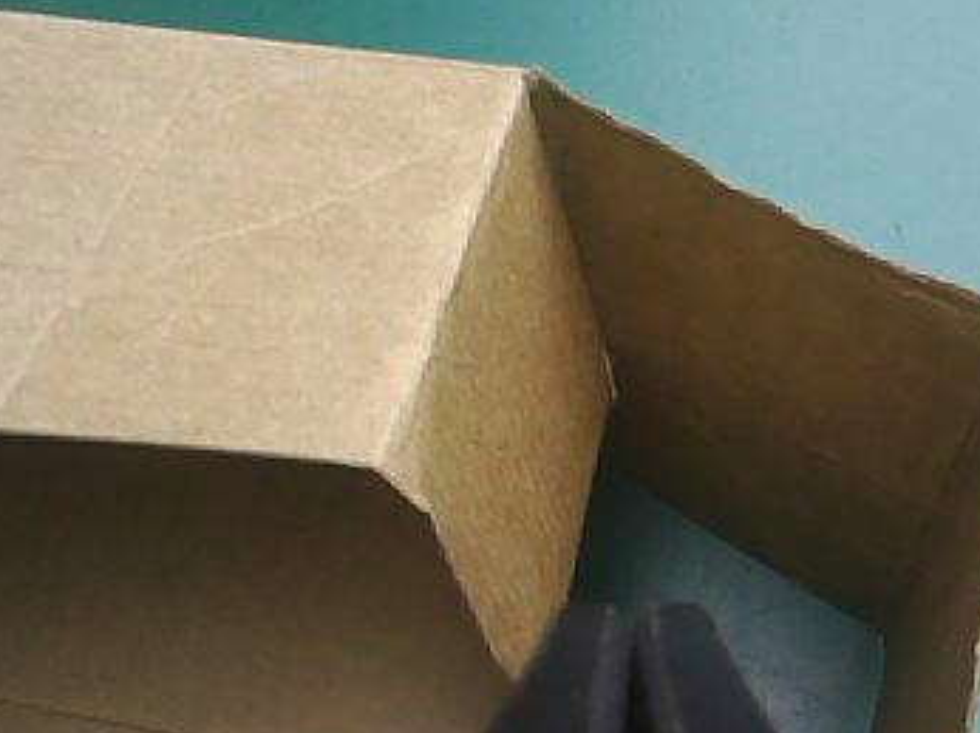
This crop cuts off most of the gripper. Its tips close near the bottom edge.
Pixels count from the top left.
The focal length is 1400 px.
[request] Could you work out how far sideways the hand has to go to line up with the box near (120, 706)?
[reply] left by 13.9 centimetres
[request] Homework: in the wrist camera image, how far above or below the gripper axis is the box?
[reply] down by 16.2 centimetres
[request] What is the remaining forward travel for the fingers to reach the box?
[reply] approximately 22.7 centimetres
